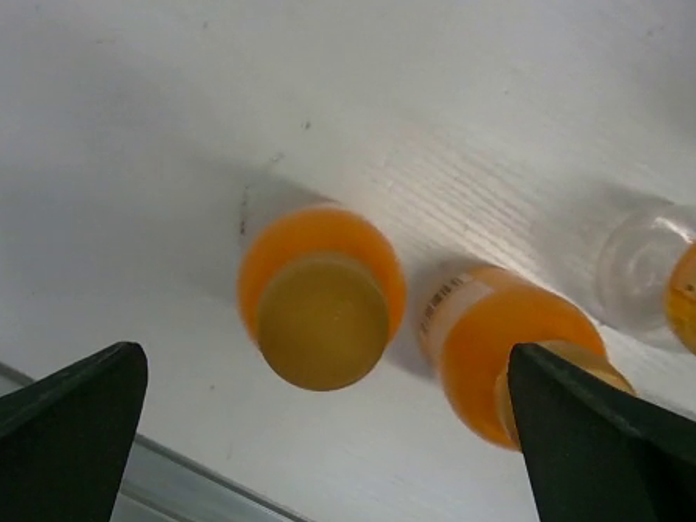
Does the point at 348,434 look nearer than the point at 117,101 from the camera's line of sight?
No

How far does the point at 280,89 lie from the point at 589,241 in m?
0.163

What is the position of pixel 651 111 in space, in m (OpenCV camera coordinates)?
(0.143, -0.070, 0.287)

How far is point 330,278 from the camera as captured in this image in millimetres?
169

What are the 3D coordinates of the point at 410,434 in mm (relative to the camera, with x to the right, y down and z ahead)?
(31, 87, 300)

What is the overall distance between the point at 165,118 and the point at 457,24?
0.138 meters

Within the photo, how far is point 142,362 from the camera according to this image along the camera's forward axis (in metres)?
0.152

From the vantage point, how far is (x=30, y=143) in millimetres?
271

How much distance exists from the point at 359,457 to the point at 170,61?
20.6cm

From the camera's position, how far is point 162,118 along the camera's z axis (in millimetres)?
273

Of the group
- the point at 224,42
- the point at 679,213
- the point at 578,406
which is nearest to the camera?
the point at 578,406

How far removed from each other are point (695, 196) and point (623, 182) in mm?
37

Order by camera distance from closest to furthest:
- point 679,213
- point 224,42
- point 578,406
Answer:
point 578,406 → point 224,42 → point 679,213

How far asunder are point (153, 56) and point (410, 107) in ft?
0.382

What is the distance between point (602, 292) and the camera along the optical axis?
0.961 feet

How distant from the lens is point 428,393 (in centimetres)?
29.8

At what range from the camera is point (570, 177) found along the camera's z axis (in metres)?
0.288

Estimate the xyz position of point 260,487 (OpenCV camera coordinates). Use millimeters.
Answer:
(-44, 113, 299)

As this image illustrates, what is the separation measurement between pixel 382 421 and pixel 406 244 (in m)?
0.089

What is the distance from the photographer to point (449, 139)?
282 millimetres

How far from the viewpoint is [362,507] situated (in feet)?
0.996

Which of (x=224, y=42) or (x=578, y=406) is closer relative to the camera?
(x=578, y=406)
